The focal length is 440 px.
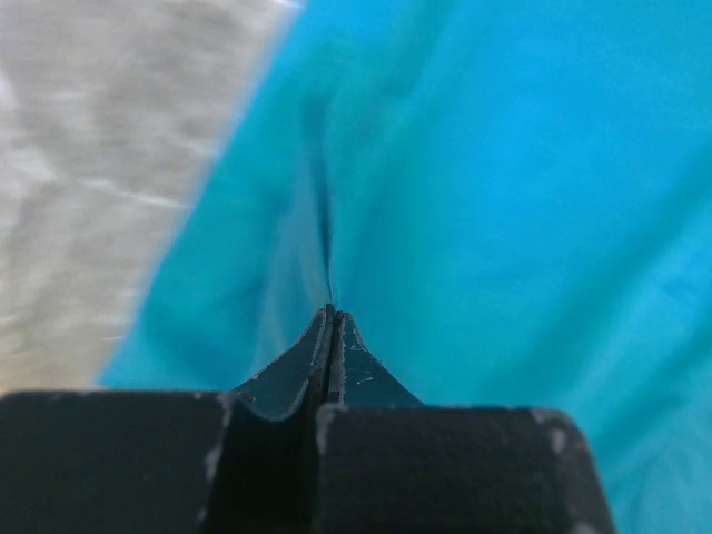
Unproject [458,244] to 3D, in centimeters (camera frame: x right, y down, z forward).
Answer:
(6.1, -1.5, 25.3)

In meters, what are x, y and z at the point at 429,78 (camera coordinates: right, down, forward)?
(0.043, -0.108, 0.244)

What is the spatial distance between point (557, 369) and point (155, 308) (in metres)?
0.23

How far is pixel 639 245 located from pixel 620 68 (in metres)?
0.11

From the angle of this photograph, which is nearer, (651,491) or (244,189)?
(244,189)

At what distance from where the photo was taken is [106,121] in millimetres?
223

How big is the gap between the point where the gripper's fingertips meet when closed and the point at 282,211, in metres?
0.11

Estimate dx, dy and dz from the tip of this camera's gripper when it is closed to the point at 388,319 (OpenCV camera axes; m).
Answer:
(0.026, 0.011, 0.099)

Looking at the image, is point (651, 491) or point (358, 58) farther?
point (651, 491)

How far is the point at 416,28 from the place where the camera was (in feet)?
0.79

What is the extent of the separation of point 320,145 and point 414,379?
0.14m

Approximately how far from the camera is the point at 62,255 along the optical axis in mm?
223

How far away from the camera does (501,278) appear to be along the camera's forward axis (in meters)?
0.26

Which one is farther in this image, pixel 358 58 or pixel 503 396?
pixel 503 396

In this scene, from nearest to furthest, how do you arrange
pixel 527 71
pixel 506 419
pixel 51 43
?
pixel 506 419
pixel 51 43
pixel 527 71

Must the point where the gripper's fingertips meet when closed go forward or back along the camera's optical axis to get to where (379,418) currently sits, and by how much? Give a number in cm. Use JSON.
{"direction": "back", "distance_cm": 11.6}

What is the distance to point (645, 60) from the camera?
0.865 feet

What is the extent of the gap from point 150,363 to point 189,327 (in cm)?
2.7

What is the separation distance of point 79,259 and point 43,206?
0.105ft

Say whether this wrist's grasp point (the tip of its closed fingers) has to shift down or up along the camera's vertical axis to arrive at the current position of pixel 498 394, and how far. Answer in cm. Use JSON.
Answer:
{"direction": "down", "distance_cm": 5.6}

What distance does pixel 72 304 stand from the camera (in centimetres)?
22.5

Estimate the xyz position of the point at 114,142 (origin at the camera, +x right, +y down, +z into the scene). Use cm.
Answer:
(-12.5, -6.6, 22.5)

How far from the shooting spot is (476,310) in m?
0.26

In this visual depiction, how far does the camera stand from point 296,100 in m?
0.23

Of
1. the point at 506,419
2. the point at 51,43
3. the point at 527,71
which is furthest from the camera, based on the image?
the point at 527,71

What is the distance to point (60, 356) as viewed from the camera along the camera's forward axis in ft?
0.74

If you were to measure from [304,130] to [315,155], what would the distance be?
15mm
